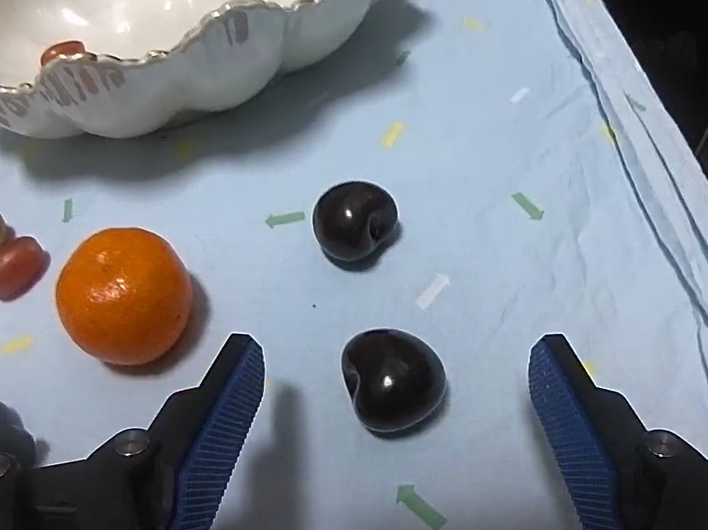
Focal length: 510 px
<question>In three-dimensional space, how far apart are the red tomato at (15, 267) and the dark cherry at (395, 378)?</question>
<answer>It comes to 15.4 cm.</answer>
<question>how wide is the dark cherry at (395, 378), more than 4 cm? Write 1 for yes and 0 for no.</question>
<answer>0</answer>
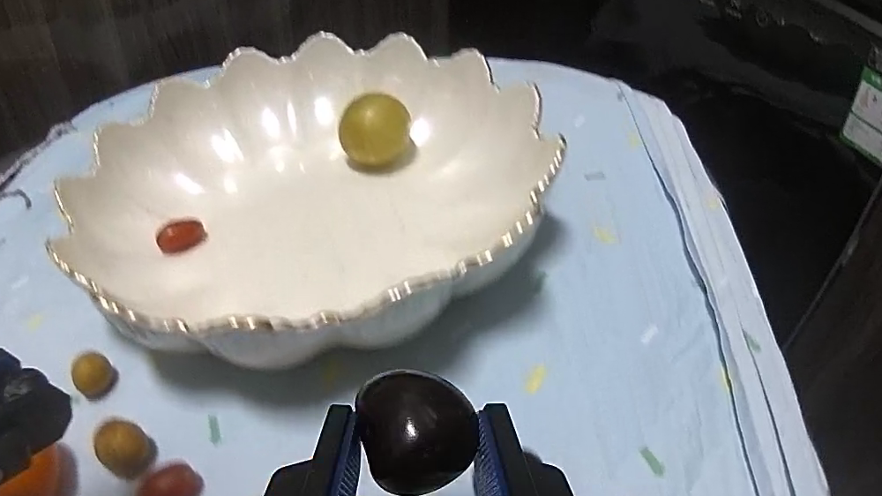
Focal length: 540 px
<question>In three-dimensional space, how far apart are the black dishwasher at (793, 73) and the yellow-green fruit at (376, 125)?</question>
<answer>It comes to 33.7 cm.</answer>
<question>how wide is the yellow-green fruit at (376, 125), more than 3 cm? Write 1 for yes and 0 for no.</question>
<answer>1</answer>
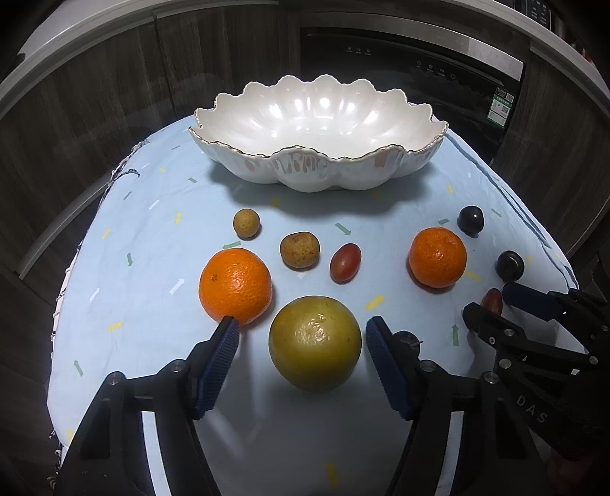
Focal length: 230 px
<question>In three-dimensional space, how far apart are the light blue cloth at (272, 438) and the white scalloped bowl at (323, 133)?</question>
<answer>It comes to 33.1 cm.</answer>
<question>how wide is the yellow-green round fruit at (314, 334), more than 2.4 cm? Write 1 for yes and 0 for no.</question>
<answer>1</answer>
